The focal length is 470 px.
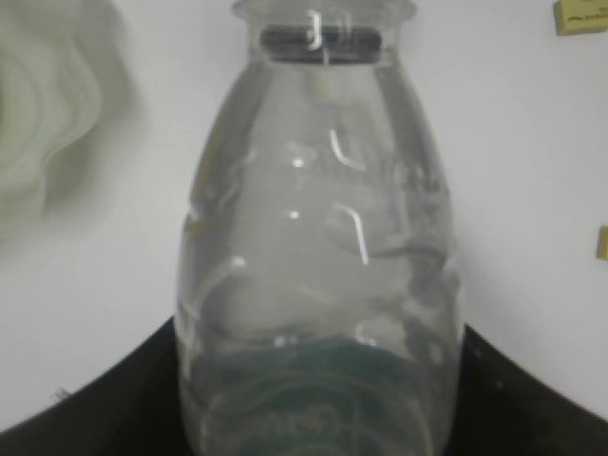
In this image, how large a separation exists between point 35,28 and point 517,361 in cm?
38.2

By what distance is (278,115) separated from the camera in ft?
1.090

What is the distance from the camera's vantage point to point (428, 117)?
315mm

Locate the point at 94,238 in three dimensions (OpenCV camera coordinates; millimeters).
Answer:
(-139, 18, 312)

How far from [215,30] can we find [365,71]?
10.6 cm

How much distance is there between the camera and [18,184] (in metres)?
0.308

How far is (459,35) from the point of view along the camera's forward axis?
318 mm

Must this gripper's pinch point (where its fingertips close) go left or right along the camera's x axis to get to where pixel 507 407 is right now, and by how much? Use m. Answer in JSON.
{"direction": "right", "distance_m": 0.029}

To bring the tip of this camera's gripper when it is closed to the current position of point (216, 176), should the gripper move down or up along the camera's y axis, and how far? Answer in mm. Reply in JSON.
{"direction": "up", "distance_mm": 59}

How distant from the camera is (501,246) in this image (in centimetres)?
30.9

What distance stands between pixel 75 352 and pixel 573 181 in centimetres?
34.5

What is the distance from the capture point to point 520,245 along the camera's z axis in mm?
309

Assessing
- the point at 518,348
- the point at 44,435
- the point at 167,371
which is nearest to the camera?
the point at 44,435

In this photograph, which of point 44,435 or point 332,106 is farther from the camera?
point 332,106

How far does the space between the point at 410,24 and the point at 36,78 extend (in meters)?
0.255

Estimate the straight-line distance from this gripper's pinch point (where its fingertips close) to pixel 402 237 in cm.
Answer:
20.7

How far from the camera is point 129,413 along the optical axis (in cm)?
7.2

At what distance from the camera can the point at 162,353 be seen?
91mm

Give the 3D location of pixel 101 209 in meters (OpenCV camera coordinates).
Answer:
(-0.135, -0.001, 0.313)

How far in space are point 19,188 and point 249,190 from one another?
0.149m

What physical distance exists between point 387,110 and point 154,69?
6.36 inches

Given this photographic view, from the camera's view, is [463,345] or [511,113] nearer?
[463,345]

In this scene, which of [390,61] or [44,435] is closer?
[44,435]

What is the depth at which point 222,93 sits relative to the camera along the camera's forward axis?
317 millimetres

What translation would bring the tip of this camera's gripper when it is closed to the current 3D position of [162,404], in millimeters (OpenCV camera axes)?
(-28, -1, -35)

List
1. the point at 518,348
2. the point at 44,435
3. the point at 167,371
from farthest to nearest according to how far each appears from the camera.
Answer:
the point at 518,348, the point at 167,371, the point at 44,435

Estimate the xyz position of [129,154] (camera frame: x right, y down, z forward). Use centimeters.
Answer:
(-11.7, -3.8, 31.5)
